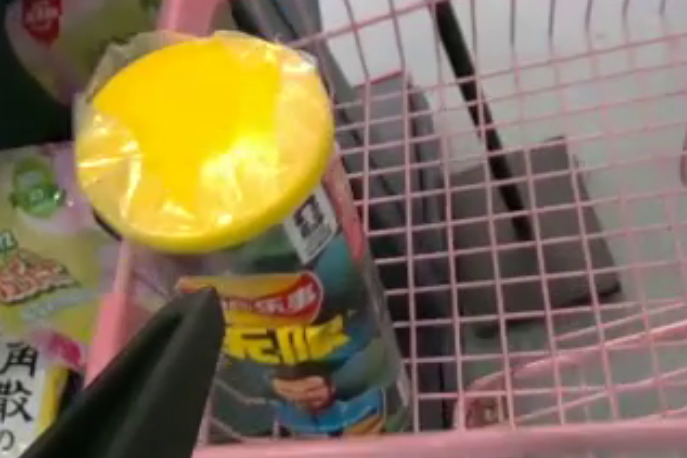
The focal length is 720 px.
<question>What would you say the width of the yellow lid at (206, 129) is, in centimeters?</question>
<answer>About 7.0cm, judging by the image.</answer>
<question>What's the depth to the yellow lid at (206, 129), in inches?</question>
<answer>It's about 7.6in away.</answer>
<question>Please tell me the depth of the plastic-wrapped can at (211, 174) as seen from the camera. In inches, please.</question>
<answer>Estimated at 7.3in.</answer>
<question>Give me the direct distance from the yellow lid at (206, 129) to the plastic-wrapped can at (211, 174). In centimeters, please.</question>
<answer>Approximately 1.5cm.</answer>
